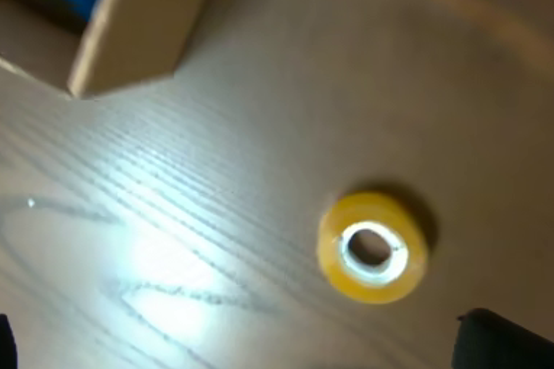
### Which way should the camera pan to push the yellow roll out of the frame as quickly as possible: left or right?
Left

### After a vertical flip of this frame, where would the yellow roll appear: right or left?
Right

